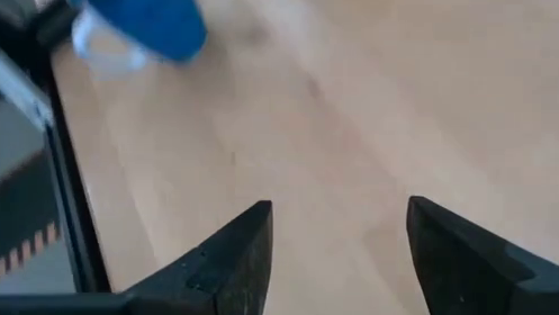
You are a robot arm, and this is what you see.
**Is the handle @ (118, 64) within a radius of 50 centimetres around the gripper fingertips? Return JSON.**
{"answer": true}

